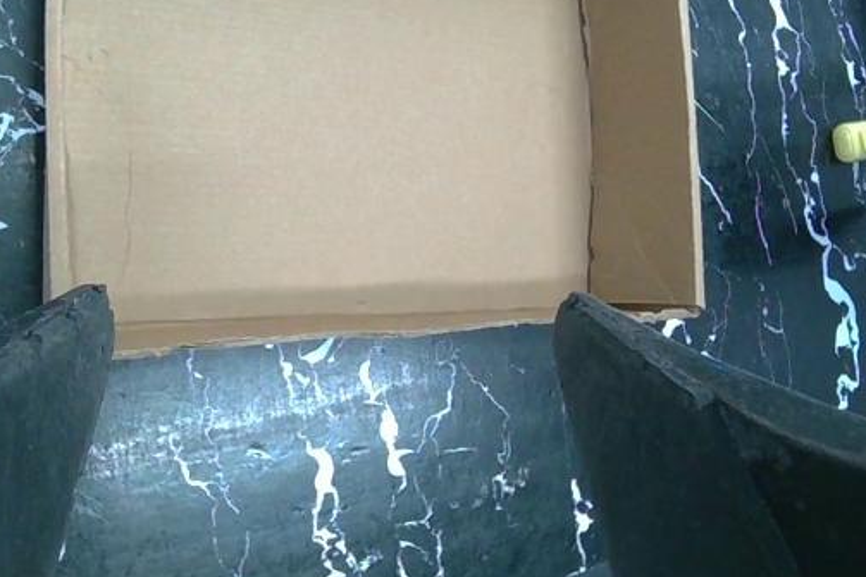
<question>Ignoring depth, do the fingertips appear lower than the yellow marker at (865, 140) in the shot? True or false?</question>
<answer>true</answer>
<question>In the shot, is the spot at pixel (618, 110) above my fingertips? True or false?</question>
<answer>true</answer>
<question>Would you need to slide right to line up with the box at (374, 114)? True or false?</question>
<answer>true</answer>
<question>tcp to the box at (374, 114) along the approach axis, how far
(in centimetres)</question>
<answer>~16.2 cm</answer>
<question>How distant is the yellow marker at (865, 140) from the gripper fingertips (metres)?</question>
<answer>~0.443 m</answer>
